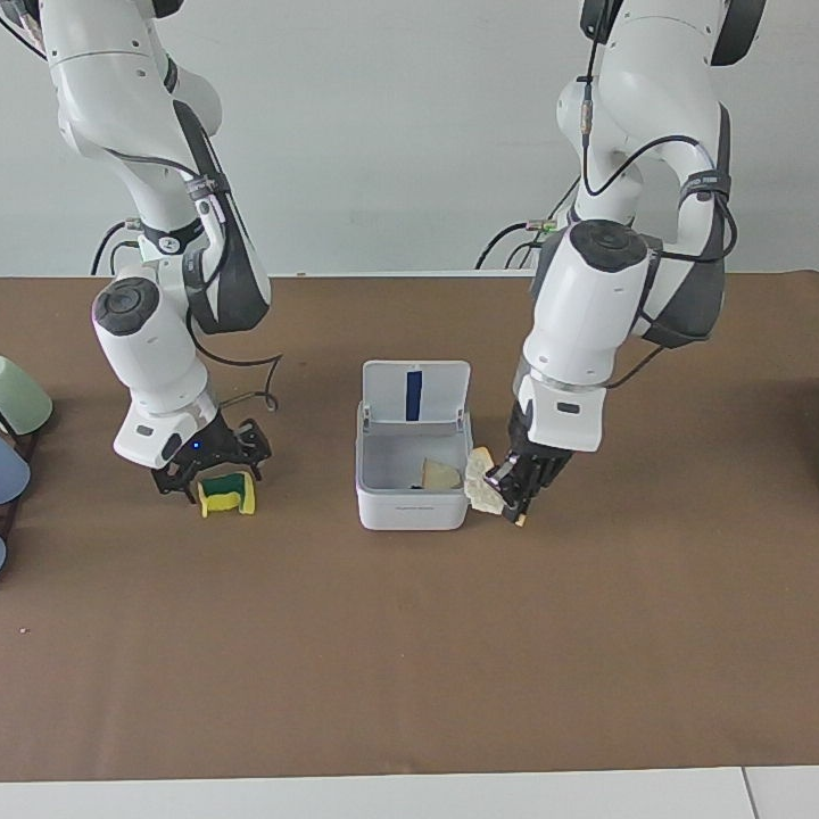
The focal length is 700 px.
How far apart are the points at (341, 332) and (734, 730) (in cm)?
78.3
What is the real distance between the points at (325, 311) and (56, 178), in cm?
102.1
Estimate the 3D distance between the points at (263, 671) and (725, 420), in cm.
76.5
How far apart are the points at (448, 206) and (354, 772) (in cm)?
150.3
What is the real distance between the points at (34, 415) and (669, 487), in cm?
91.7
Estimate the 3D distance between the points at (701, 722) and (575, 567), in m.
0.227
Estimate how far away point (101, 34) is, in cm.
71.4
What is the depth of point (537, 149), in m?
1.769
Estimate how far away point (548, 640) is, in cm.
87.3
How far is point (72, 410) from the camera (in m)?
1.060
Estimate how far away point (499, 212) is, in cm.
193.9
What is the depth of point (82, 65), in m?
0.714
